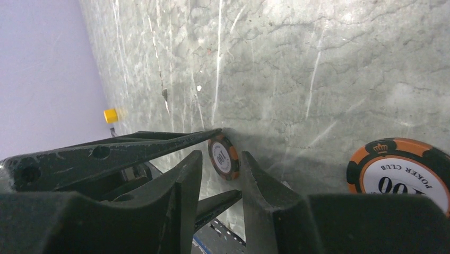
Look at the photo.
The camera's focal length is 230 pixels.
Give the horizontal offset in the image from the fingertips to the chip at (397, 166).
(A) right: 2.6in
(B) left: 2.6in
(A)
